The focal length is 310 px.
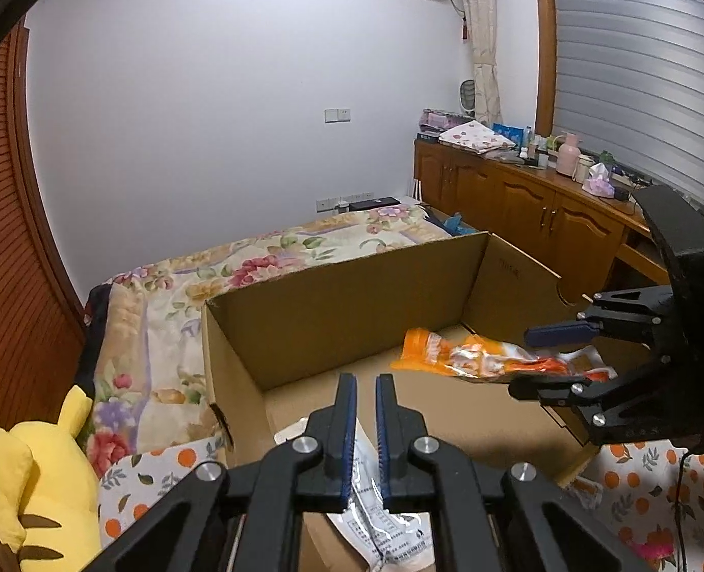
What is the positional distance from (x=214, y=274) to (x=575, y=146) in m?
1.774

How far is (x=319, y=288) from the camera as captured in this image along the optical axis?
27.4 centimetres

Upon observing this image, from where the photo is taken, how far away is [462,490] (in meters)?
0.057

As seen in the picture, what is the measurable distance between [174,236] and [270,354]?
1784mm

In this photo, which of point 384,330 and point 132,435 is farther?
point 132,435

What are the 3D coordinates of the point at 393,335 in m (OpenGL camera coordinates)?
(0.046, -0.055, -0.341)

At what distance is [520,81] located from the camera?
144.0 centimetres

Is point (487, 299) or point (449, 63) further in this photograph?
point (449, 63)

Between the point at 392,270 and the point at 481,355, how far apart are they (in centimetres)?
13.8

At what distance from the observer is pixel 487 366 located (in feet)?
0.576

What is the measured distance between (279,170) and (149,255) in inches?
38.35

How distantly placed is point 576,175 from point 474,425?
1578 mm

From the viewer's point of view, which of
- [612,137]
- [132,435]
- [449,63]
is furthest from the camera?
[449,63]

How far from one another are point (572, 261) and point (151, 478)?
1578 millimetres

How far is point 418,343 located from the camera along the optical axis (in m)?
0.184

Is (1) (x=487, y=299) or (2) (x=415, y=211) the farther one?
(2) (x=415, y=211)

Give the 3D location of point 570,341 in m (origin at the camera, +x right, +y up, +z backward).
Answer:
(0.153, -0.037, -0.179)

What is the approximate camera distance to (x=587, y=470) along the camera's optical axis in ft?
0.637

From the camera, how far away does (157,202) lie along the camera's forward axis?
155.0 centimetres

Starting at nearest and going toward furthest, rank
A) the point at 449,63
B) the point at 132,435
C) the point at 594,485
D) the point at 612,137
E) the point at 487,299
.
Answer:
the point at 594,485 < the point at 487,299 < the point at 132,435 < the point at 612,137 < the point at 449,63

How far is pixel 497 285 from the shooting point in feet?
1.052

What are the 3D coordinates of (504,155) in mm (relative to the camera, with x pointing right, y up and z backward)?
(840, 744, -1493)

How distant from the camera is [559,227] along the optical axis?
1.201 meters
